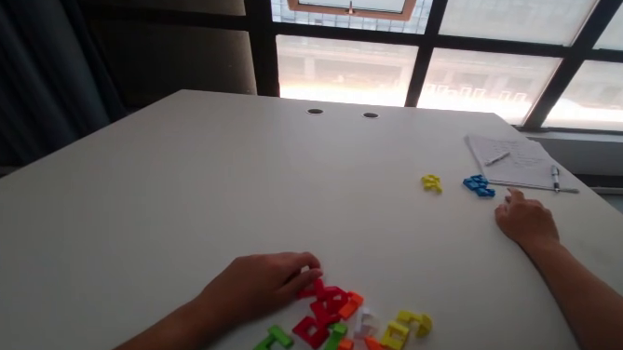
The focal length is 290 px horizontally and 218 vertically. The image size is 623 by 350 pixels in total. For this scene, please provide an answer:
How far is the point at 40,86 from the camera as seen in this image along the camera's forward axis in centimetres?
155.1

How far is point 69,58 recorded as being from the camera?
1491mm

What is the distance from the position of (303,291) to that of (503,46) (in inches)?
67.67

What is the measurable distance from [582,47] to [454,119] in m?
1.127

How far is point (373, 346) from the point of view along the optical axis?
13.19 inches

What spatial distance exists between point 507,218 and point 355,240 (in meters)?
0.285

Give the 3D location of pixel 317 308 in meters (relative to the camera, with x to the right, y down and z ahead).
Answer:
(0.011, 0.217, 0.380)

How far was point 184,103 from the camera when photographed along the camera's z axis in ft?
3.086

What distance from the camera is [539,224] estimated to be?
453 mm

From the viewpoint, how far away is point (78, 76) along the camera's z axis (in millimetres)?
1560

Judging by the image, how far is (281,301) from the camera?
0.382 m

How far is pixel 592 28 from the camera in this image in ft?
3.884

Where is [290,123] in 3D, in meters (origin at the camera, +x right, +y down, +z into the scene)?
(-0.056, -0.205, 0.878)

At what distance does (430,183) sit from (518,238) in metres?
0.214

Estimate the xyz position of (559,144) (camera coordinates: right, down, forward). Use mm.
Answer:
(1415, -228, 1433)

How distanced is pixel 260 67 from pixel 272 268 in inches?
58.67

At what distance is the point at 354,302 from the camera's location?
0.381 m
